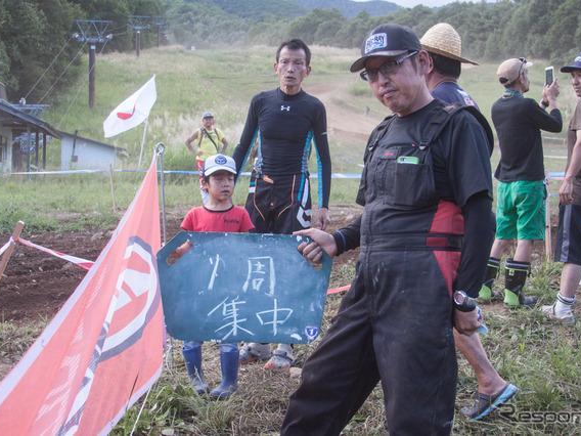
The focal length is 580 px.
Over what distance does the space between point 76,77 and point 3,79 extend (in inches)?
354

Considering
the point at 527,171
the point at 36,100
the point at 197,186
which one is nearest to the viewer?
the point at 527,171

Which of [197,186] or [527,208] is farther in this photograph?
[197,186]

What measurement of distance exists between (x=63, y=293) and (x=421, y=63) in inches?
201

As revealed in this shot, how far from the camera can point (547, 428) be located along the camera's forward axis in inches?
127

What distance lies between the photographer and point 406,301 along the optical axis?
7.59ft

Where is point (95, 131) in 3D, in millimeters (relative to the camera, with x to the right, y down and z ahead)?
(-10788, -4787, 32386)

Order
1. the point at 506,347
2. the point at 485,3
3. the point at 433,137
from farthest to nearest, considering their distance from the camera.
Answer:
the point at 485,3
the point at 506,347
the point at 433,137

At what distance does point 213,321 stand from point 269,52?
70.2 meters

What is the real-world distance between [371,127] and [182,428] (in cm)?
3566

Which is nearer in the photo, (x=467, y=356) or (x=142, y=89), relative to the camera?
(x=467, y=356)

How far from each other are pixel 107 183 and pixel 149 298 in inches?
603

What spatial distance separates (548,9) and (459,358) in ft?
202

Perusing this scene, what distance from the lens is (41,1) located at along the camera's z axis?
36319 mm

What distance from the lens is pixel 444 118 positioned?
2.35 metres

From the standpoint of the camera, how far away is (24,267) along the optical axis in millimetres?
7299

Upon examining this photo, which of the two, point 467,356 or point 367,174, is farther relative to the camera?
point 467,356

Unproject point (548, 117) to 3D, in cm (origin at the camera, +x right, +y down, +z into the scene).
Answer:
(230, -90, 517)

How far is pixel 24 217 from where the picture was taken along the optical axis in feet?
34.3

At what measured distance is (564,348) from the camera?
3864 millimetres

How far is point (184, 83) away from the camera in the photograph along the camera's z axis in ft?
145

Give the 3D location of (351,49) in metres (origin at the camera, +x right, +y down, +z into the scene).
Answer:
(7.49, -20.69, 71.54)

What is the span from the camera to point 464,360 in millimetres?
4188
